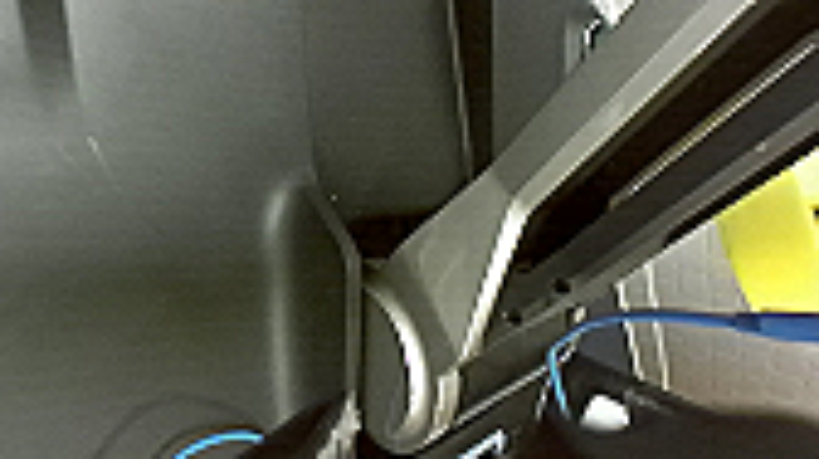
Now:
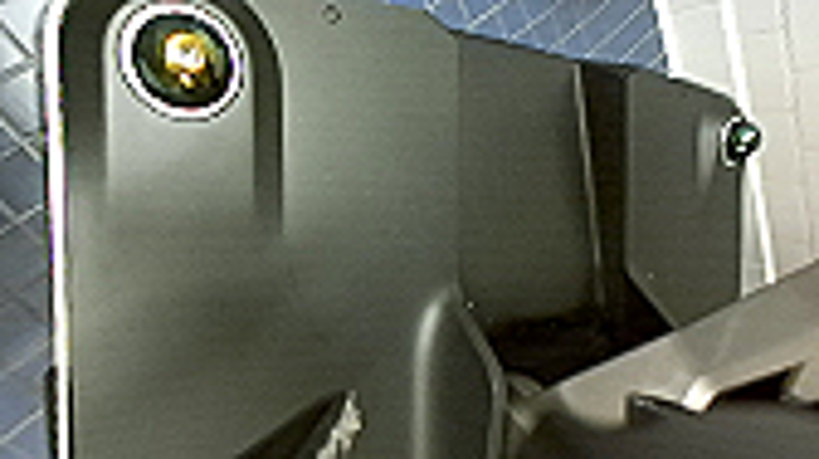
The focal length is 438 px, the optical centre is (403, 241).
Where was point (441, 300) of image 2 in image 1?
[293, 182]
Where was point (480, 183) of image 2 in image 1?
[335, 63]
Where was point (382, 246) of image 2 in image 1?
[213, 120]
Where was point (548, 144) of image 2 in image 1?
[410, 26]
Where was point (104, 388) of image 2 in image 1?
out of view
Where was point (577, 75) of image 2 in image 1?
out of view
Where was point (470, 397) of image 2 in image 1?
[327, 278]
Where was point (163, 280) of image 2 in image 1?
out of view
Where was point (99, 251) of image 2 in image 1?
out of view
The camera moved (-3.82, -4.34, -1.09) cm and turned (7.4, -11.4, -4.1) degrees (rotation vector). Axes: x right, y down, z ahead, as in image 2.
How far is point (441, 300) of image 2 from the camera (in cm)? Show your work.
In image 1: (293, 182)
Lens distortion: small
Corrected for the turn = (293, 182) rotated by (-7.4, 11.4, 4.1) degrees = (385, 236)
Shift in y = 236 − 300 = -64 px
Pixels from centre = 236 − 241 = -5 px
Depth = (focal length × move down − pixels from centre × move ahead) ÷ shift = (438 × (-4.34) − (-5) × (-1.09)) ÷ (-64) = (-1900.92 − 5.45) ÷ (-64) = -1906.37 ÷ (-64) = 29.8 cm
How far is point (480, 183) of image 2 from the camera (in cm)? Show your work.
In image 1: (335, 63)
Lens distortion: small
Corrected for the turn = (335, 63) rotated by (-7.4, 11.4, 4.1) degrees = (434, 126)
Shift in y = 126 − 183 = -57 px
Pixels from centre = 126 − 241 = -115 px
Depth = (focal length × move down − pixels from centre × move ahead) ÷ shift = (438 × (-4.34) − (-115) × (-1.09)) ÷ (-57) = (-1900.92 − 125.35) ÷ (-57) = -2026.27 ÷ (-57) = 35.5 cm
